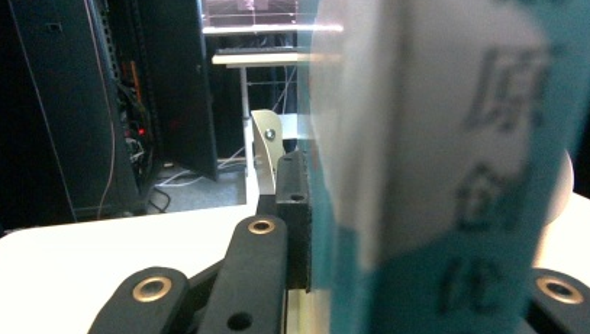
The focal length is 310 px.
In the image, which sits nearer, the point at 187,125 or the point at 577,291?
the point at 577,291

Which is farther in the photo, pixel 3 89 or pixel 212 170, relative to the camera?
pixel 212 170

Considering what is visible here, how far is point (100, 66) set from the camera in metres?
1.150

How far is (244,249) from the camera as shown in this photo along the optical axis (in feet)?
0.239

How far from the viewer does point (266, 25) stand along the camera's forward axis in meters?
1.620

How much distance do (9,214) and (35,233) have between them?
119.2 cm

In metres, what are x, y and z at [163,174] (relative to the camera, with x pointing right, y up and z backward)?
(-0.841, -0.051, -1.985)

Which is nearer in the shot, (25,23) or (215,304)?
(215,304)

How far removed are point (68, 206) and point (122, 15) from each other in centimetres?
105.2

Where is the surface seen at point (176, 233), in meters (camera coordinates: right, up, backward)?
(-0.150, -0.083, -0.394)

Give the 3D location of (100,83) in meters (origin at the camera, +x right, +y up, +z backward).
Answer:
(-0.734, 0.315, -1.167)

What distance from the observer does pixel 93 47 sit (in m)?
1.124

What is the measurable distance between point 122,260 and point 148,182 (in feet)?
4.894

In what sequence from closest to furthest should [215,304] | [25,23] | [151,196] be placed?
[215,304] → [25,23] → [151,196]

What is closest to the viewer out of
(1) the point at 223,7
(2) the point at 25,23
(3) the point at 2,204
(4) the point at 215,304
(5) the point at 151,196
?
(4) the point at 215,304

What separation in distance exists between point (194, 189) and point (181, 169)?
11.66 inches

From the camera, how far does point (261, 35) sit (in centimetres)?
167.1

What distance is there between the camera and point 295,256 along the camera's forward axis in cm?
9.4

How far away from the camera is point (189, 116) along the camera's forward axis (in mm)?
1656

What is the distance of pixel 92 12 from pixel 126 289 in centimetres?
136.6

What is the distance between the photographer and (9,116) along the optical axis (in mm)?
1143

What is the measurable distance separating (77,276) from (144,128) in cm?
164.3

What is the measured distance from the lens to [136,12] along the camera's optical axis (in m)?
1.679
